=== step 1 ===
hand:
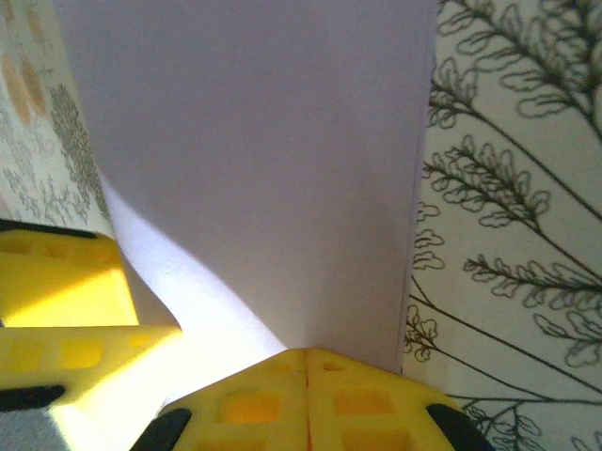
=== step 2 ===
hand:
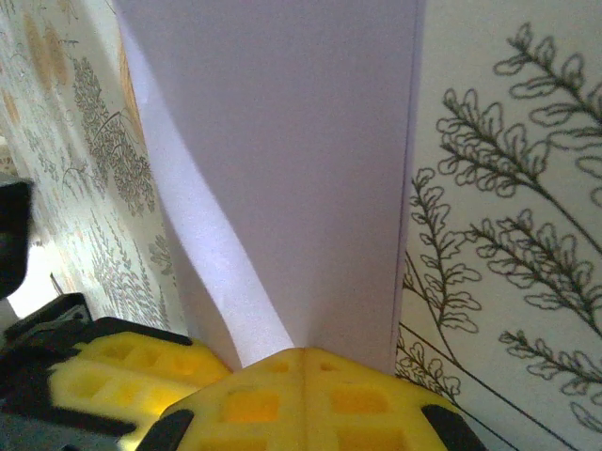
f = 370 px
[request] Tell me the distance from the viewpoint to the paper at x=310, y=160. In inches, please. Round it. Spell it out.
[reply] three inches
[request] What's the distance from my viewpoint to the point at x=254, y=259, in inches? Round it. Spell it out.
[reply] four inches
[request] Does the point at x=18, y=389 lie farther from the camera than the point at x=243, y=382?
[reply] yes
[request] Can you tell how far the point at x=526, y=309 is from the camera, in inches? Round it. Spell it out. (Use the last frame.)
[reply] two inches
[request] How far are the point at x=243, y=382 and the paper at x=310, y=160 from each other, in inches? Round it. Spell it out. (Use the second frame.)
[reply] two inches
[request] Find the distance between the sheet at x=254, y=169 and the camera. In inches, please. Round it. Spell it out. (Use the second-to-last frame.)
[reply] three inches
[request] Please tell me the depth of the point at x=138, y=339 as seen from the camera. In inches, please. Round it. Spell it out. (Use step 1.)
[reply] four inches
